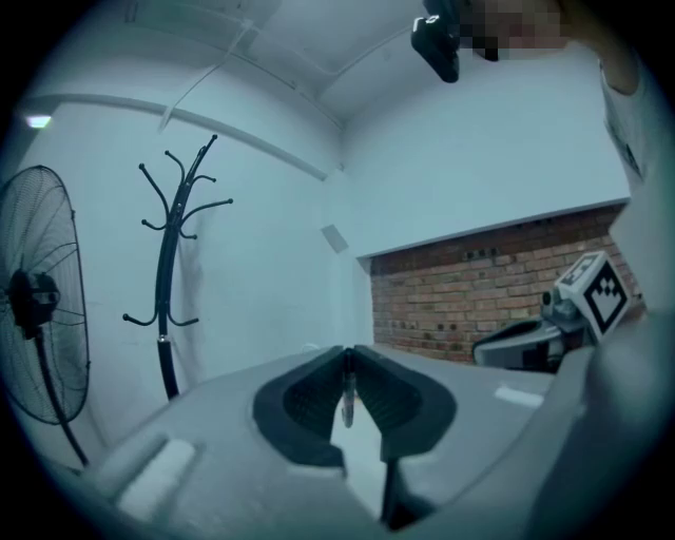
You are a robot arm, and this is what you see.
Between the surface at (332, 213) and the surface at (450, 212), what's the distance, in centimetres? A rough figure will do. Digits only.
75
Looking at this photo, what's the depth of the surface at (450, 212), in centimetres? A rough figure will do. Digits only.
73
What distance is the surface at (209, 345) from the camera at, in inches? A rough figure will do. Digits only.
22
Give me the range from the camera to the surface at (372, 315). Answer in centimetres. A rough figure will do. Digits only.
116
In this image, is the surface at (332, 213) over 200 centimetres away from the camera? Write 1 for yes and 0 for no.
0
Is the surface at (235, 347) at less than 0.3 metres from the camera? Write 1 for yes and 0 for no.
0
